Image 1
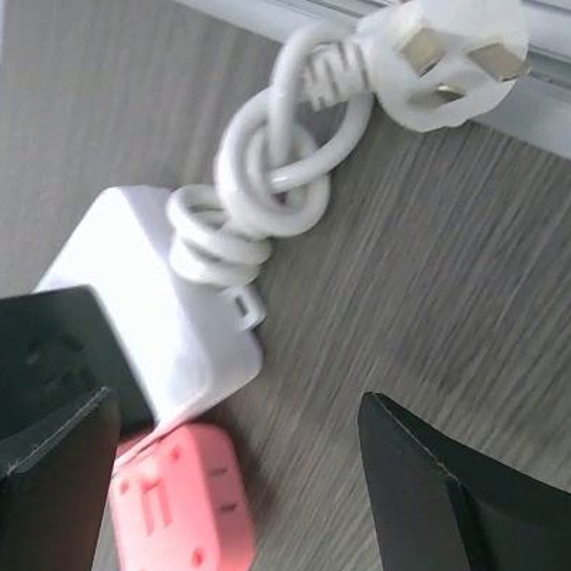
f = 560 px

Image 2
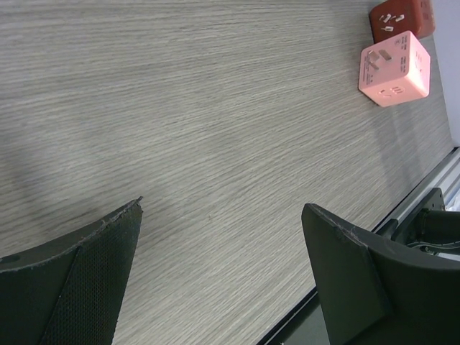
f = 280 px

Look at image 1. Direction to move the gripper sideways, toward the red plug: left.
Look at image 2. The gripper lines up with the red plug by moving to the right.
